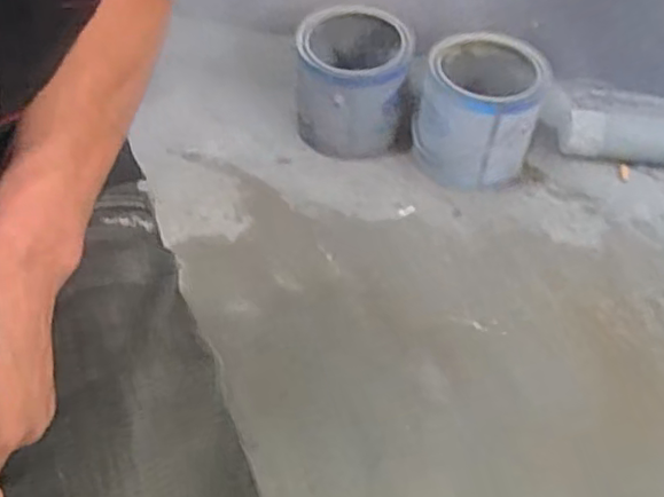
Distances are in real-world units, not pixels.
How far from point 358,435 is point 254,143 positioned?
483 mm

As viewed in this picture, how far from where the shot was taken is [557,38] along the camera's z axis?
1.05 metres

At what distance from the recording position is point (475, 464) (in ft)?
2.48

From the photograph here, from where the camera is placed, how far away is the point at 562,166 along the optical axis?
1045mm

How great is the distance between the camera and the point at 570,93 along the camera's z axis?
1.11 m

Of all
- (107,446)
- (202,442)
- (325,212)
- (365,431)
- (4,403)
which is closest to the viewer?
(4,403)

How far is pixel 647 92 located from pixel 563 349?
0.47 meters

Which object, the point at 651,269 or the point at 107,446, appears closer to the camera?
the point at 107,446

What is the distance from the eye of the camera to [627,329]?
876mm

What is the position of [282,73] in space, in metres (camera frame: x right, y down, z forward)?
(-0.074, -0.261, 1.074)

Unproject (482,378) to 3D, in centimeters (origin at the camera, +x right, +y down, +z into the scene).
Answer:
(16.7, 14.5, 81.7)

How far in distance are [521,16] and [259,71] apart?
15.27 inches

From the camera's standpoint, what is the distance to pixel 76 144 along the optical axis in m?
0.38

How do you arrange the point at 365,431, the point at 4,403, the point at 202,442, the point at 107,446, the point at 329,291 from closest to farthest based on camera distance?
the point at 4,403
the point at 107,446
the point at 202,442
the point at 365,431
the point at 329,291

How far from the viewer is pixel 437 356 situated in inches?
32.65

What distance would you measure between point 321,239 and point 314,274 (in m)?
0.06

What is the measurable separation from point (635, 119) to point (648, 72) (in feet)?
0.23

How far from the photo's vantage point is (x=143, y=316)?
413 mm

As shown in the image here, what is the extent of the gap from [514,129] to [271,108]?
358mm

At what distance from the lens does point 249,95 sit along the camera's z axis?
108.4 cm

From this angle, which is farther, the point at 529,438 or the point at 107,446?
the point at 529,438

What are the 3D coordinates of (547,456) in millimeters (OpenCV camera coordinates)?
(224, 216, 766)

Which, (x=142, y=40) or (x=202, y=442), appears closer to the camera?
(x=202, y=442)
